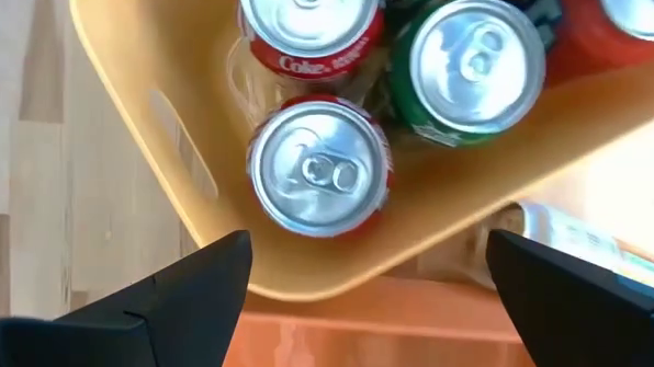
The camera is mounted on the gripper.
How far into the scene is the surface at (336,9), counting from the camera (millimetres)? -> The depth is 139 mm.
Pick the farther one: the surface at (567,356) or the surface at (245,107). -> That's the surface at (245,107).
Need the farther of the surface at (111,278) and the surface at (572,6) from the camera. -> The surface at (111,278) is deeper.
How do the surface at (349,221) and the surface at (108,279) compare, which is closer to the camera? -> Should be the surface at (349,221).
